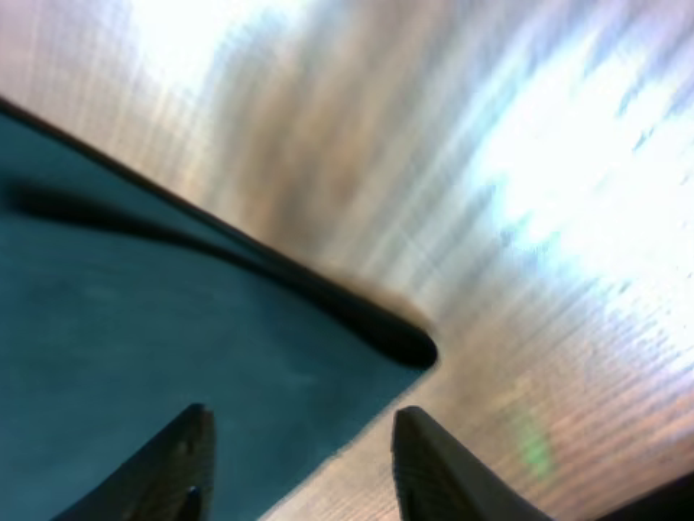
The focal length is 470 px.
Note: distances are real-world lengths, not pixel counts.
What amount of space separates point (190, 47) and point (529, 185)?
84 mm

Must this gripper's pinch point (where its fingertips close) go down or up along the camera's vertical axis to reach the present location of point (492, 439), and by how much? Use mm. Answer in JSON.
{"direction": "down", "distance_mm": 30}

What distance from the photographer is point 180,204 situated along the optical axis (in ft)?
0.391

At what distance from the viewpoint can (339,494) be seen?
0.656ft

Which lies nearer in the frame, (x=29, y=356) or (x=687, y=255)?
(x=687, y=255)

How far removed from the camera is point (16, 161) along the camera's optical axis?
0.367ft

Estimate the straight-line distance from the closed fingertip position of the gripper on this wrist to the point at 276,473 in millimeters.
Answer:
113

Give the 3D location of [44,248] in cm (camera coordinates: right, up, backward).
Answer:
(-8.7, 0.4, -12.7)

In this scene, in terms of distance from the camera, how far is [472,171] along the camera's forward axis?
0.114 meters

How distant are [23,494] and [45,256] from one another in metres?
0.154

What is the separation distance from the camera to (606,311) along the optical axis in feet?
0.457

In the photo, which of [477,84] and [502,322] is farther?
[502,322]

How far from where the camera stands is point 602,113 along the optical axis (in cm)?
10.6

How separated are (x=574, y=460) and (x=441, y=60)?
15.6 cm

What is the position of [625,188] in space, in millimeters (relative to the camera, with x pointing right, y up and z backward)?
(66, 17, -117)

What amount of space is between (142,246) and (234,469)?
0.367 ft

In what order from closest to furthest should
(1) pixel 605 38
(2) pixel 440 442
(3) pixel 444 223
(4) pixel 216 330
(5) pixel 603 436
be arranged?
(2) pixel 440 442 → (1) pixel 605 38 → (3) pixel 444 223 → (4) pixel 216 330 → (5) pixel 603 436

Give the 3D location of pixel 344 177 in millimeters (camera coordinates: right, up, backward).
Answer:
(-1, 20, -115)

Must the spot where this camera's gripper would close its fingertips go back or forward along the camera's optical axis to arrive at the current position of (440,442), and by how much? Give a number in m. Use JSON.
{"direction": "back", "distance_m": 0.018}

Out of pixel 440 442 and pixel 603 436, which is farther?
pixel 603 436

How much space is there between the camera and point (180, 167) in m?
0.113

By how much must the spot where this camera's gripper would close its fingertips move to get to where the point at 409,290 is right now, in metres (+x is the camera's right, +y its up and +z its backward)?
(0.027, 0.026, -0.041)

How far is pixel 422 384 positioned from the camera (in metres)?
0.158

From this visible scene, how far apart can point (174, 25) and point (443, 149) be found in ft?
0.213

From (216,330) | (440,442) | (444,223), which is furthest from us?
(216,330)

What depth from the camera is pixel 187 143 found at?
110 millimetres

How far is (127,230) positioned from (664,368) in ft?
0.540
